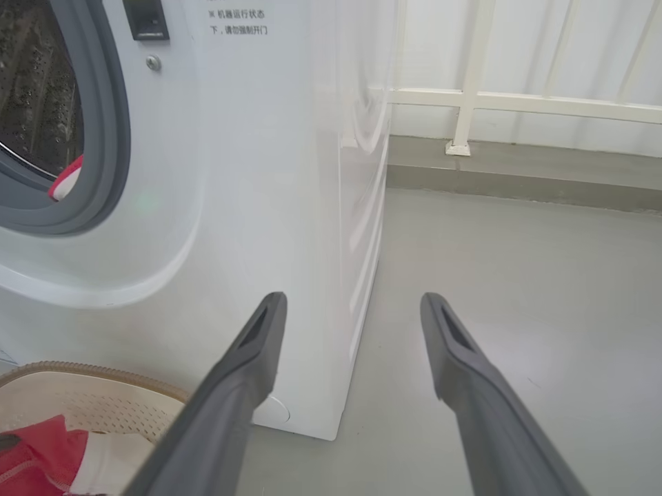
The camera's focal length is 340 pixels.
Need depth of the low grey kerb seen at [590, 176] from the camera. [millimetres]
948
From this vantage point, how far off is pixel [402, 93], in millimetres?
1055
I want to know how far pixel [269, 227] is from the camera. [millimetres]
237
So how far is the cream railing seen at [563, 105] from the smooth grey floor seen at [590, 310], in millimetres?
651
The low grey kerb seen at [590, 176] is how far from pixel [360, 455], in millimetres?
1002
